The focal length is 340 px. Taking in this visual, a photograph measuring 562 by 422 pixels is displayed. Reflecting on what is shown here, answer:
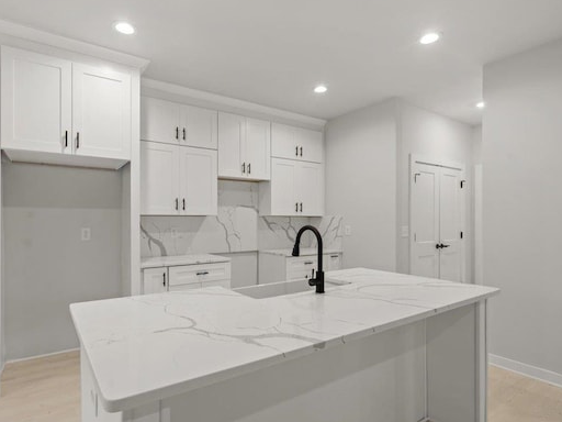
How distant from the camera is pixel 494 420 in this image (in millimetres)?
2191

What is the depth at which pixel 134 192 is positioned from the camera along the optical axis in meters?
2.84

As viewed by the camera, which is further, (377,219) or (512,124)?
(377,219)

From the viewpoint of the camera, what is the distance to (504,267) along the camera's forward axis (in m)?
3.00

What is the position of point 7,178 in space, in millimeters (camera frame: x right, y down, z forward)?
(-2352, -278, 2801)

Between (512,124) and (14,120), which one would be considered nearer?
(14,120)

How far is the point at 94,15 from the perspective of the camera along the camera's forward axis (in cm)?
225

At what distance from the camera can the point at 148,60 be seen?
2.86 meters

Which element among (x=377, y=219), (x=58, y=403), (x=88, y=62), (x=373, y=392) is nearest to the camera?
(x=373, y=392)

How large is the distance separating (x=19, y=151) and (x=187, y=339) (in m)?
2.23

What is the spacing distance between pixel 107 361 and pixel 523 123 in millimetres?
3361

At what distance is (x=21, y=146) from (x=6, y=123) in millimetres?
174

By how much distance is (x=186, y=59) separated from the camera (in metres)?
2.95

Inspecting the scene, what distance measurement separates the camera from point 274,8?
2.28m

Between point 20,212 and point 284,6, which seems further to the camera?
point 20,212

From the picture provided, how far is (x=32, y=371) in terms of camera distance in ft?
8.70

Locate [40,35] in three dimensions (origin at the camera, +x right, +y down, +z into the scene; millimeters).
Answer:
(-1729, -1255, 2376)

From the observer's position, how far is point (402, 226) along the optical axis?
3.97 m

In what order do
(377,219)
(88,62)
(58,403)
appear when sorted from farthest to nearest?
(377,219) → (88,62) → (58,403)

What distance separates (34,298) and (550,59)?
470 cm

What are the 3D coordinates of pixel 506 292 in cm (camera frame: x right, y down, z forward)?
(187, 68, 298)

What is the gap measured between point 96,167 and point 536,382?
4.10m

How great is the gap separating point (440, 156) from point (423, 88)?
1138mm
